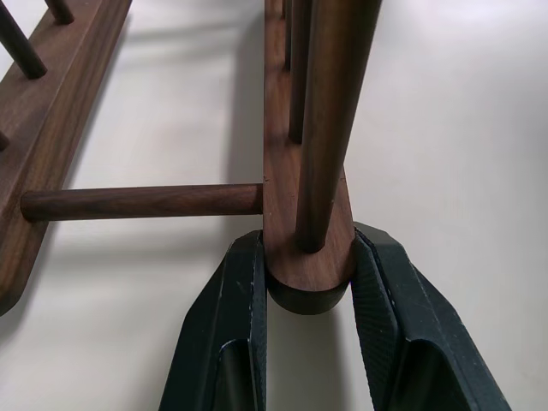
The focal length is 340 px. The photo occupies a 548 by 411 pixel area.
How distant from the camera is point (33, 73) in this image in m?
0.127

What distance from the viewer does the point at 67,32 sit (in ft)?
0.483

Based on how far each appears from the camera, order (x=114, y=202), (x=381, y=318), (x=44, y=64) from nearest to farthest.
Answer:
1. (x=381, y=318)
2. (x=114, y=202)
3. (x=44, y=64)

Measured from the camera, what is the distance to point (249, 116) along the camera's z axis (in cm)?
15.8

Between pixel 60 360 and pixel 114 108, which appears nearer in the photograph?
pixel 60 360

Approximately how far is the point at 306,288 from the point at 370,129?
9.3 centimetres

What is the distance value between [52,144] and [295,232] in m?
0.094

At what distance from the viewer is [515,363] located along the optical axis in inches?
3.61

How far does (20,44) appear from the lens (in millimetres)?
119

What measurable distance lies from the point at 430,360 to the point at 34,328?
4.56 inches

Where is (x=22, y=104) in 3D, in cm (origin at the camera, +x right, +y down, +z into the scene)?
(-9.0, -3.8, 12.0)

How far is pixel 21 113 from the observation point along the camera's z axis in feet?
0.385

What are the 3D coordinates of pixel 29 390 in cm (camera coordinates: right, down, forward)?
(-7.2, 5.3, 9.8)

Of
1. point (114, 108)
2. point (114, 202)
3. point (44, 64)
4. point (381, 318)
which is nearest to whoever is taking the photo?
point (381, 318)

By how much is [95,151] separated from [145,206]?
0.254 ft

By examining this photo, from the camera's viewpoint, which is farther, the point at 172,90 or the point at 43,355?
the point at 172,90

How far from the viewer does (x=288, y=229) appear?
0.088 meters

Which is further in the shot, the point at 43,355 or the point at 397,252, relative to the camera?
the point at 43,355

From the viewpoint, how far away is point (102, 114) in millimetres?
169

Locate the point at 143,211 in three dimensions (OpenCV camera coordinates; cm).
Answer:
(-3.7, 0.0, 9.7)

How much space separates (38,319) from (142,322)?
3.5 centimetres

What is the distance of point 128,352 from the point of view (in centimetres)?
10.1

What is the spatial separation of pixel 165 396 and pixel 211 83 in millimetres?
156
